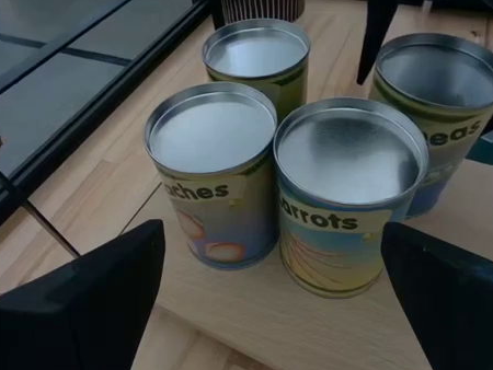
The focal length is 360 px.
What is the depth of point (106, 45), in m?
2.320
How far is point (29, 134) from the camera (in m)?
1.903
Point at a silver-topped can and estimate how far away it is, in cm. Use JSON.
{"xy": [258, 48], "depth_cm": 22.2}
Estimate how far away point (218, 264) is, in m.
0.231
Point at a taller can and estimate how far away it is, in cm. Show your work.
Location: (442, 78)
Endpoints: (372, 85), (470, 147)
Span in the image = √((470 - 372)² + (147 - 85)²) = 116 px
Real span ≈ 6.3 cm
Depth = focal length × real span / span in the image = 360 × 6.3 / 116 = 19.6 cm
